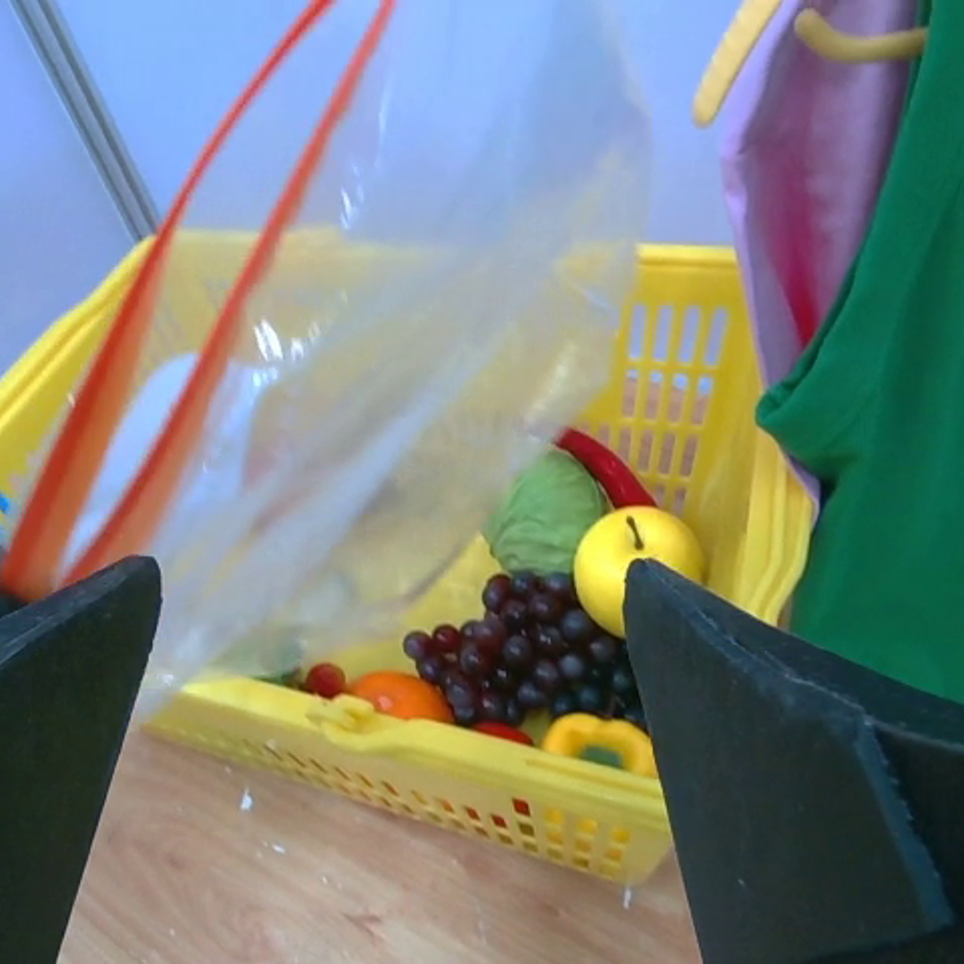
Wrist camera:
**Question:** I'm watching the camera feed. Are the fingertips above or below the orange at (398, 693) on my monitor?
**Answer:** Above.

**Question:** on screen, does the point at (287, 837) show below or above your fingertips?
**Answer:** Below.

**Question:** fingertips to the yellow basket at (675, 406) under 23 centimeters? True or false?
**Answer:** False.

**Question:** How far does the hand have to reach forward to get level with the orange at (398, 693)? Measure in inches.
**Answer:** 5.3 inches.

